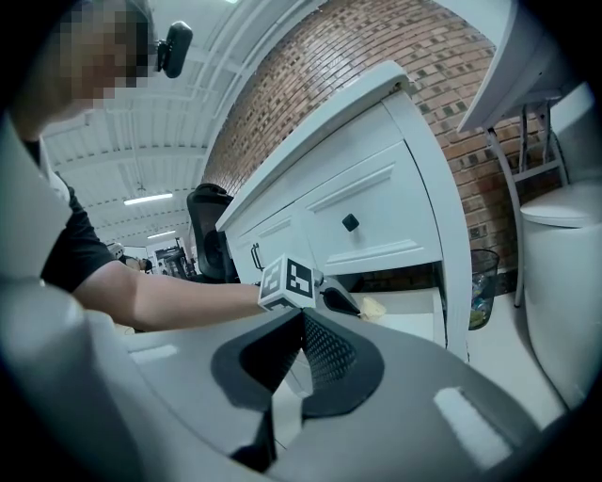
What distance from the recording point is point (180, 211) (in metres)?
3.661

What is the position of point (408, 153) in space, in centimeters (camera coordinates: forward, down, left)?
(18.9, -14.8, -18.3)

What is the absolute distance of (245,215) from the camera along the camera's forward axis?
23.43 inches

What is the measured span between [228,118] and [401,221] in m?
2.429

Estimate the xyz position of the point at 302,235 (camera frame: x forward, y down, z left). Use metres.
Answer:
(0.402, -0.010, 0.000)

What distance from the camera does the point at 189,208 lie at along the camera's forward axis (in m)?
0.815

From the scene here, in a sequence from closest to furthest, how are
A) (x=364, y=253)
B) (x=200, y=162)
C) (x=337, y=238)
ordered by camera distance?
(x=364, y=253) < (x=337, y=238) < (x=200, y=162)

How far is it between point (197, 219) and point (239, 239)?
1.436ft

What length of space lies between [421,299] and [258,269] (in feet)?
1.994

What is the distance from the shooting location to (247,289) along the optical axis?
0.239 metres

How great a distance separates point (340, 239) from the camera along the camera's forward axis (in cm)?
32.4

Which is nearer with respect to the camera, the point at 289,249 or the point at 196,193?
the point at 289,249

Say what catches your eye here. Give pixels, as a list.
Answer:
- bin (482,285)

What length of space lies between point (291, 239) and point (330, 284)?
0.207 meters

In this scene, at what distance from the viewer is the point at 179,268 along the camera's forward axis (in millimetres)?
846

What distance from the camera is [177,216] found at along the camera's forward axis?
3640mm

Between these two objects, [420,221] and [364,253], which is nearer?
[420,221]

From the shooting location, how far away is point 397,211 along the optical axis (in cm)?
23.1
